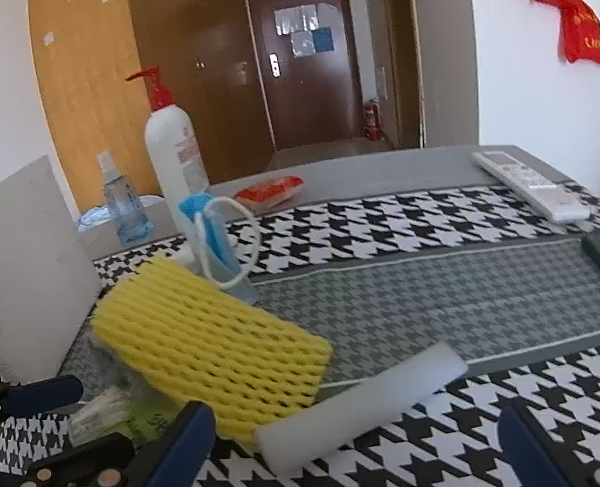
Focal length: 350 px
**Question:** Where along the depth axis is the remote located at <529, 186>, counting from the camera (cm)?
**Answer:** approx. 28.4 centimeters

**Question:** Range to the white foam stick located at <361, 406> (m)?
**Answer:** approx. 0.139 meters

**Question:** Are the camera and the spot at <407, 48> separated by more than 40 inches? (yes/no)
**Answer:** yes

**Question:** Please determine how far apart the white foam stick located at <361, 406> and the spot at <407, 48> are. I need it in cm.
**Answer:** approx. 274.0 centimeters

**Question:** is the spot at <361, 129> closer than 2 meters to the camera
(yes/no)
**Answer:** no

